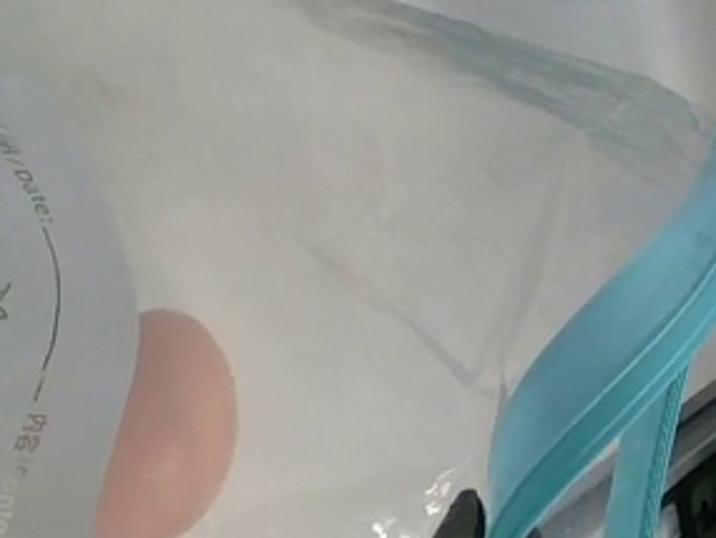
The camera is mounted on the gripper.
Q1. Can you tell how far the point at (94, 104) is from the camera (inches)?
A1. 12.2 in

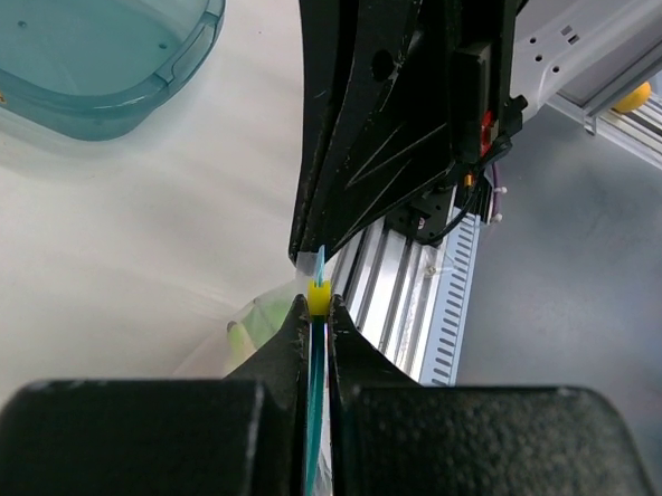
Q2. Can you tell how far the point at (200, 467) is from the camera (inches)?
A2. 1.2 in

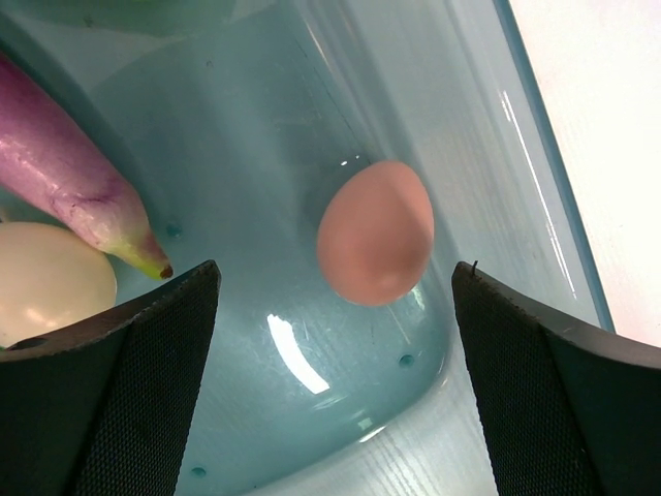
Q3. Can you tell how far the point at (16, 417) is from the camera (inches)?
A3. 2.5 in

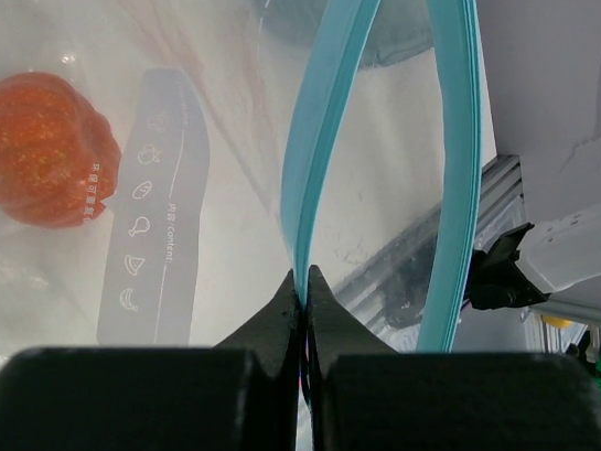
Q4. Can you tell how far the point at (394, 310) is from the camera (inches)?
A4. 21.0 in

